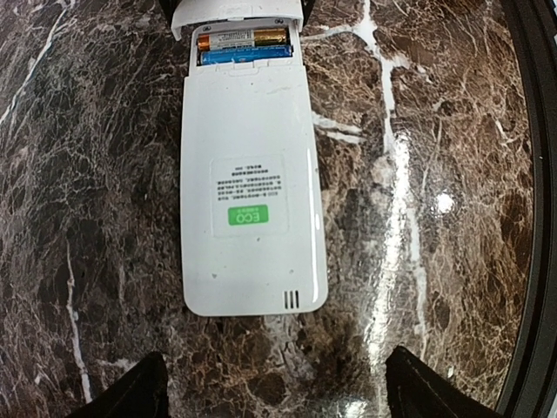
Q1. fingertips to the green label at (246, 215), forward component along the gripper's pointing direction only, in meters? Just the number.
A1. 0.037

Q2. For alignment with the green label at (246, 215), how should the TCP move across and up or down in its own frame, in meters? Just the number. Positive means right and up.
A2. [-0.012, 0.041]

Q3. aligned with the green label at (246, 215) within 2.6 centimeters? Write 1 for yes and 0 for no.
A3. 0

